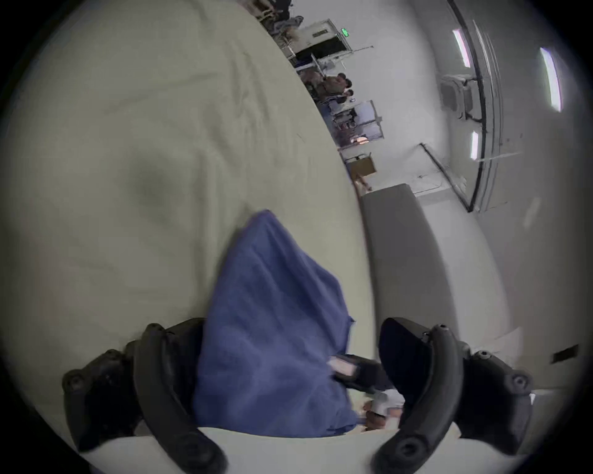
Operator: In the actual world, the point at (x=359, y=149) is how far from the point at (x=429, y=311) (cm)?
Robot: 738.0 centimetres.
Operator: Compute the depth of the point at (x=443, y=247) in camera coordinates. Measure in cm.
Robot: 538.2 centimetres.
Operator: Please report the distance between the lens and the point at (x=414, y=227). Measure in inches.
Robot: 41.7 inches.
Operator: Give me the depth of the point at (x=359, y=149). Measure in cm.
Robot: 653.1 centimetres.
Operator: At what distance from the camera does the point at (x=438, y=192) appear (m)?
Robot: 6.047 metres.
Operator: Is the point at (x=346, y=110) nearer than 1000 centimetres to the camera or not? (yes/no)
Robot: Yes.
